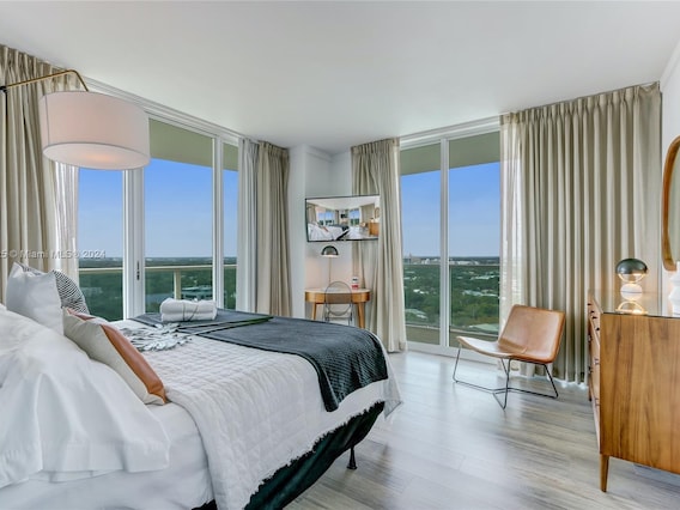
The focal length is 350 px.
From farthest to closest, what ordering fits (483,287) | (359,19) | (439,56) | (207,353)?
1. (483,287)
2. (439,56)
3. (359,19)
4. (207,353)

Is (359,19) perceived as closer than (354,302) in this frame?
Yes

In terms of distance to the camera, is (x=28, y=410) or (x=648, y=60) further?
(x=648, y=60)

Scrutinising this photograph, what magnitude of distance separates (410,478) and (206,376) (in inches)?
48.6

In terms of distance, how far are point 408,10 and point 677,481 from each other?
2918mm

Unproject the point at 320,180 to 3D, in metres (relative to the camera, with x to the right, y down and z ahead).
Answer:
(-0.27, -1.02, 4.80)

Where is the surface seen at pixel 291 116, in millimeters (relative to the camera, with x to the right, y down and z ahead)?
(-494, -1403, 3578)

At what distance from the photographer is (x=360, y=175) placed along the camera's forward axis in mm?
4571

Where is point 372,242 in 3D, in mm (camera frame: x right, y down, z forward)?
(419, -160, 4514)

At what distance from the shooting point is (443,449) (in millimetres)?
2140

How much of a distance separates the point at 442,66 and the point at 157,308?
3.29 m

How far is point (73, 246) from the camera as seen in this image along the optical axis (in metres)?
2.68

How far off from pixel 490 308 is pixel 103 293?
3.83 m

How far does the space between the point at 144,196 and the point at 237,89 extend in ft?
4.39

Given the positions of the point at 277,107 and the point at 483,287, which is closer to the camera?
the point at 277,107

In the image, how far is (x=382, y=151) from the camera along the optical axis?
439 centimetres

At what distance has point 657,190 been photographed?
2.90 meters

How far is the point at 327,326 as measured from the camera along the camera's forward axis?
2257mm

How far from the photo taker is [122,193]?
3168 millimetres

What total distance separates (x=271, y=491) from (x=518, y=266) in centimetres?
309

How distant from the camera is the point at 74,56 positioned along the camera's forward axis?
245 cm

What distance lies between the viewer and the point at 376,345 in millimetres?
2132

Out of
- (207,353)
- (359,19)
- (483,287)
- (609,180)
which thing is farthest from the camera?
(483,287)
